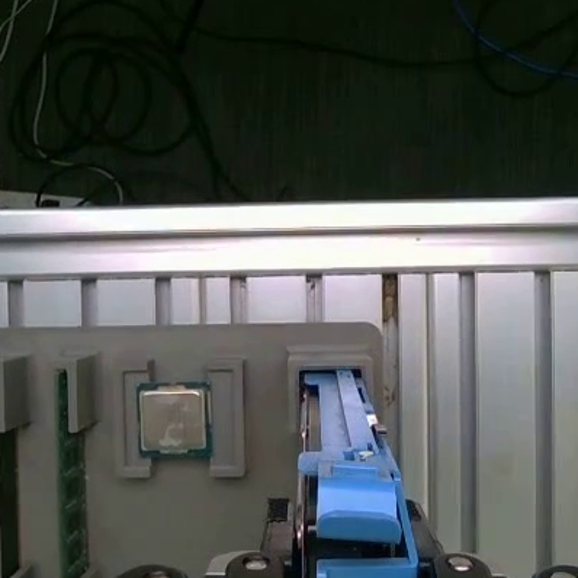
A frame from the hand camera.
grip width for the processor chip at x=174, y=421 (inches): 1.4
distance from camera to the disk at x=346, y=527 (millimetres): 122
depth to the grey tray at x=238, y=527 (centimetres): 29.6
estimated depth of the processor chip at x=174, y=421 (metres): 0.285
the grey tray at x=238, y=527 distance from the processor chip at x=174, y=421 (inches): 2.6
